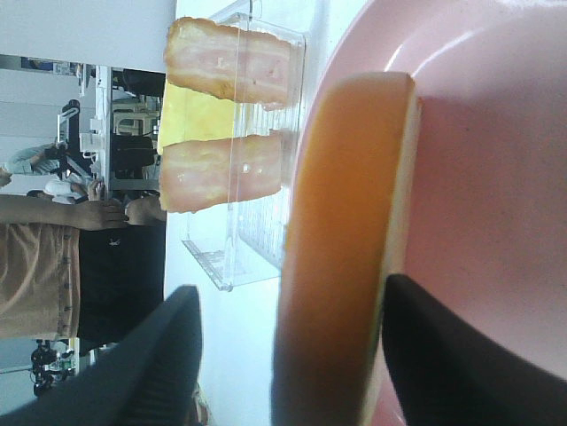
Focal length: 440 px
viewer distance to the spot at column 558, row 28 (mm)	140
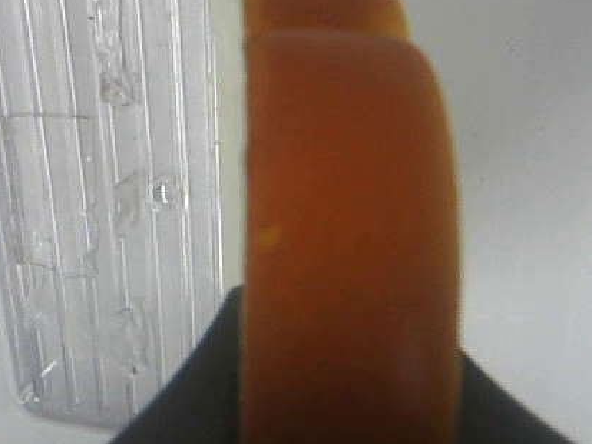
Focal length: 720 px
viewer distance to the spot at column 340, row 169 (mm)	65
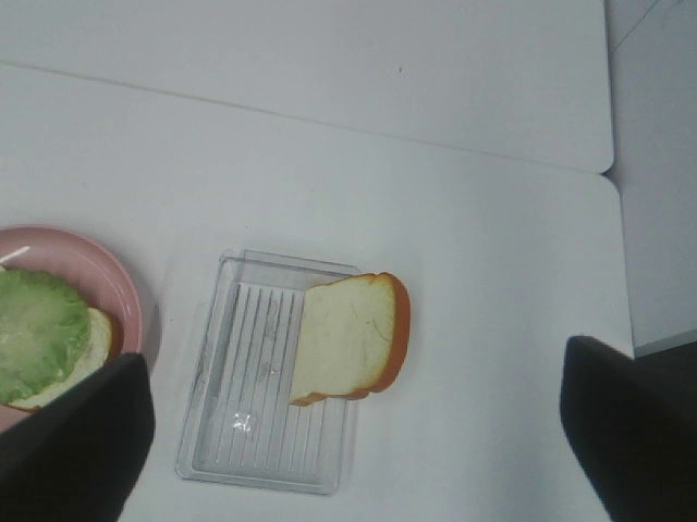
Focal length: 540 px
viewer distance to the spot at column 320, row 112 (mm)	640
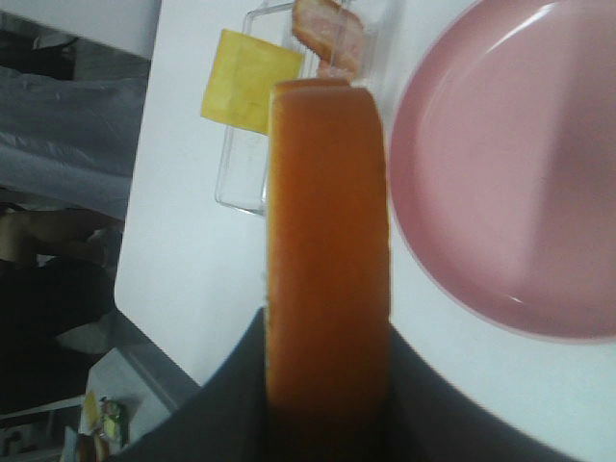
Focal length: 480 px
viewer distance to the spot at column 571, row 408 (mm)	266
